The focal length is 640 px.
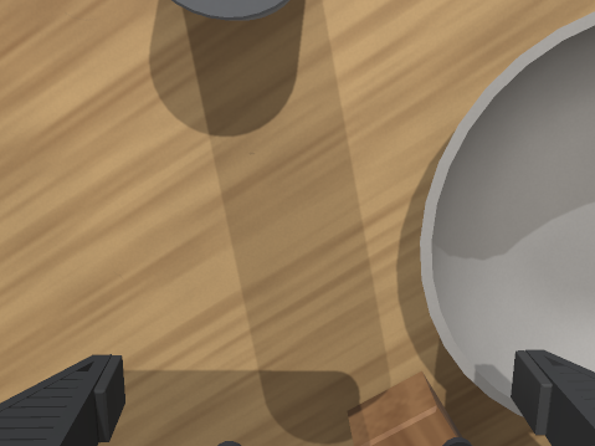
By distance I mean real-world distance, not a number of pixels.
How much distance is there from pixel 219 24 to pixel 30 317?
0.105 m

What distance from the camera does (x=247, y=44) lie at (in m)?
0.172

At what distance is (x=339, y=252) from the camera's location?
7.55 inches

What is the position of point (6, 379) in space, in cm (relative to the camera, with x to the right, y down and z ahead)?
(-9.1, 4.9, 20.0)

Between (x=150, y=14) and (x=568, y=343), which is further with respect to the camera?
(x=568, y=343)

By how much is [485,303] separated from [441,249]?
0.091 feet

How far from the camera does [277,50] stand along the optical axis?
0.568 ft

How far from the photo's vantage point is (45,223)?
18.5cm

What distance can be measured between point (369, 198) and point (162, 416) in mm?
97

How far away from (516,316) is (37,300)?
144 millimetres

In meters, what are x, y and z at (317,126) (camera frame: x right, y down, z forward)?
(0.006, -0.028, 0.180)

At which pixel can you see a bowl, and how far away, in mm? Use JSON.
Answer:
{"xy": [575, 208], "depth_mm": 186}

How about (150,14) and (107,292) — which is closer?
(150,14)

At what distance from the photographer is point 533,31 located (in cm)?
17.4

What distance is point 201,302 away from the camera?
195 mm

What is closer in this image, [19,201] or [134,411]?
[19,201]

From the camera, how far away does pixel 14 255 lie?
7.40 inches

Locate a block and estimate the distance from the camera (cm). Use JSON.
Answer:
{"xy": [403, 419], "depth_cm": 18.9}

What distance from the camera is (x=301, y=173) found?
18.4 centimetres
